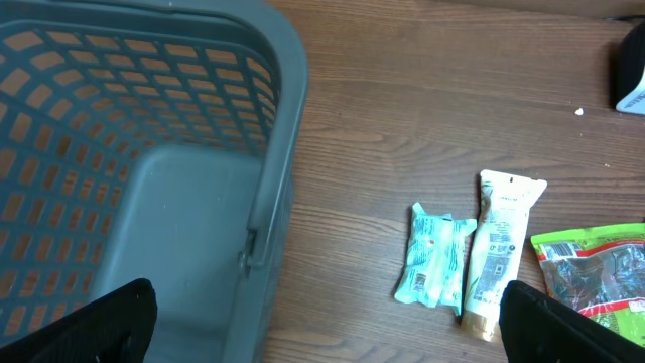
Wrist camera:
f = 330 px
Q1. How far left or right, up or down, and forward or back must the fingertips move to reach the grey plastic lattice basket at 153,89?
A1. 17.1 cm left, 1.3 cm up, 26.4 cm forward

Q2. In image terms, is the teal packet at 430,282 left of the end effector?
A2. no

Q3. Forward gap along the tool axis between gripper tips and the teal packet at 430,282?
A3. 23.4 cm

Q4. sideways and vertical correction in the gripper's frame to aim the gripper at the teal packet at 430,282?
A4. 13.1 cm right, 21.3 cm down

